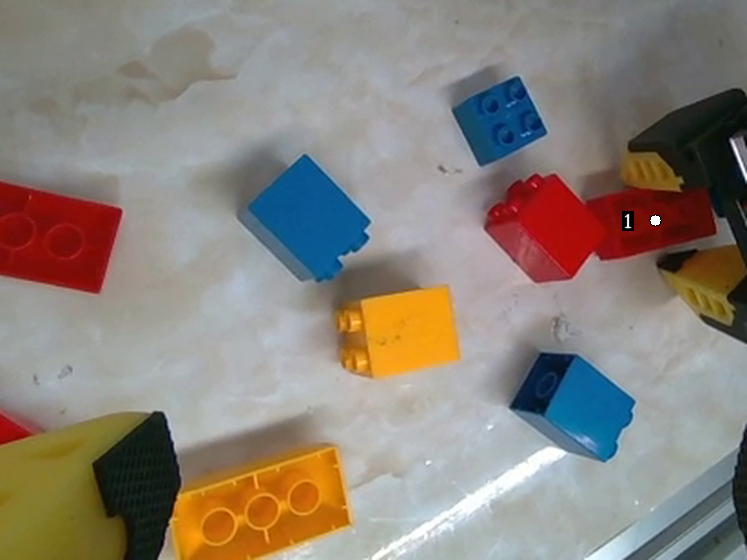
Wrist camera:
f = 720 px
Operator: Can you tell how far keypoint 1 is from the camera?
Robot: 0.356 metres.
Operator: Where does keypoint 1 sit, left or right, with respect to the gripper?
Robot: Right.
